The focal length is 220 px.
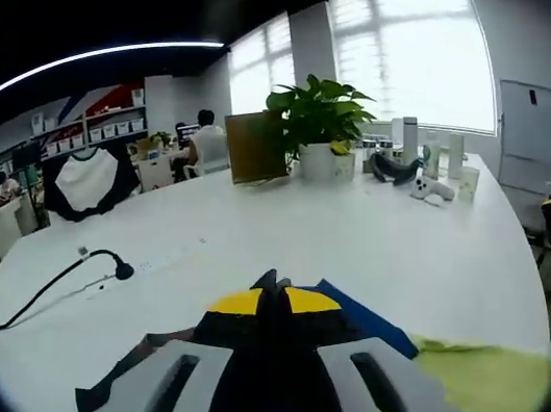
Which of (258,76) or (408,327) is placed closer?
(408,327)

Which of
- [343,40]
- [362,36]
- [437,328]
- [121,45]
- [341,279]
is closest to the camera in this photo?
[437,328]

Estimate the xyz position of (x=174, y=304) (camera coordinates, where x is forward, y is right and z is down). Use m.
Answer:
(0.252, -0.135, 0.135)

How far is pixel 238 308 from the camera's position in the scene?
86 millimetres

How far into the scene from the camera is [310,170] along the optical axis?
73.7 cm

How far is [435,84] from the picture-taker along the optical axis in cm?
138.9

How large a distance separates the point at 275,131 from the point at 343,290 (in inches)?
25.01

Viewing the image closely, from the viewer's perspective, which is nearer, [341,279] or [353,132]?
[341,279]

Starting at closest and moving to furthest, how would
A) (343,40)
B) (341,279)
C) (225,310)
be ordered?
1. (225,310)
2. (341,279)
3. (343,40)

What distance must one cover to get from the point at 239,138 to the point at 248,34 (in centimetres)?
345.9

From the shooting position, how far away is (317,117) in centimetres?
65.1

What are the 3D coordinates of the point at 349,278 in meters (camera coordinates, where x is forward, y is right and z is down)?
(0.278, 0.101, 0.100)

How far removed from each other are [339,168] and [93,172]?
99.3cm

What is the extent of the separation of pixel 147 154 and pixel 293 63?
222.9 centimetres

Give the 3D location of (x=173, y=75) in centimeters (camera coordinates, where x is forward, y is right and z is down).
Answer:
(401.4, -238.8, -298.6)

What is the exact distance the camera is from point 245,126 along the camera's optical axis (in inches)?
29.15

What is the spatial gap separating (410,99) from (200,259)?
2.238 metres

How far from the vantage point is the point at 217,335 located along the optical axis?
6.6 cm

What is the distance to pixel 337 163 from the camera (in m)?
0.692

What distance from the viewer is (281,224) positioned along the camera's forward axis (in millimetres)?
461

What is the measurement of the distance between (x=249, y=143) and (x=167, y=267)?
554mm

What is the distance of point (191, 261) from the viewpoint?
1.148 ft

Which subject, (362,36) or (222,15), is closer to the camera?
(362,36)
